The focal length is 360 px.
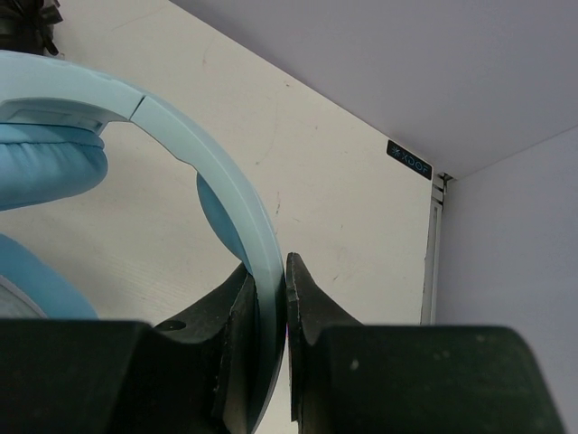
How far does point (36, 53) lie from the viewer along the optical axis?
360mm

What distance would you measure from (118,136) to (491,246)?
57.5cm

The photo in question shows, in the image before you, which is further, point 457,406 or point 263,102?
point 263,102

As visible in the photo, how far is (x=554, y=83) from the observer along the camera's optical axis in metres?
0.482

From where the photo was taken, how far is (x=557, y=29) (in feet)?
1.387

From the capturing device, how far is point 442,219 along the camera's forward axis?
698 mm

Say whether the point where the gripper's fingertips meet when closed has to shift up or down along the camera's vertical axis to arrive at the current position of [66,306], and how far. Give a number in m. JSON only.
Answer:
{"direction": "down", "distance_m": 0.033}

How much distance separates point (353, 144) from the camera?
595 mm

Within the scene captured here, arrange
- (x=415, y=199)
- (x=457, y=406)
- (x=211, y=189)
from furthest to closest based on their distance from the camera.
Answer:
(x=415, y=199) > (x=211, y=189) > (x=457, y=406)

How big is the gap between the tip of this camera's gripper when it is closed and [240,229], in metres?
0.041

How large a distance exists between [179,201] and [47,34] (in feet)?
0.716

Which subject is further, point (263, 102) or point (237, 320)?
point (263, 102)

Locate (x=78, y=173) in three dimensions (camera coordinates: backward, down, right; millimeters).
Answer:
(-126, -18, -76)

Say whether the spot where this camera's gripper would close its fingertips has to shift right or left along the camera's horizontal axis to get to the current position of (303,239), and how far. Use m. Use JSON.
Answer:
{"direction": "right", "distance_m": 0.027}

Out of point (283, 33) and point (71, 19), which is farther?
point (283, 33)

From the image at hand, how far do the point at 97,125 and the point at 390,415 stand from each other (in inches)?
5.49

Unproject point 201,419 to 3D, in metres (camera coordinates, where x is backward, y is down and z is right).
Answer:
(-0.062, 0.034, -0.015)

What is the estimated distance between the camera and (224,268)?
16.99 inches

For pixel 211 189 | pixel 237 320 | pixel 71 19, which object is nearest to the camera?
pixel 237 320

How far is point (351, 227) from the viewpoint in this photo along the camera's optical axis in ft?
1.775

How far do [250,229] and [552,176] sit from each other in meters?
0.595

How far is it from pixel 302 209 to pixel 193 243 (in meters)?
0.166

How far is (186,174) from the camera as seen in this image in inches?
17.51

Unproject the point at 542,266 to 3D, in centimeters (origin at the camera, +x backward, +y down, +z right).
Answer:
(-49.2, 6.2, 35.6)

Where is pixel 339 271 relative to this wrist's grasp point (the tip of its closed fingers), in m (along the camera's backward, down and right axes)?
(-0.357, 0.054, 0.078)

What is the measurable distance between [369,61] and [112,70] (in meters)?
0.356

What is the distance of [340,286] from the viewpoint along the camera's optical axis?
19.71 inches
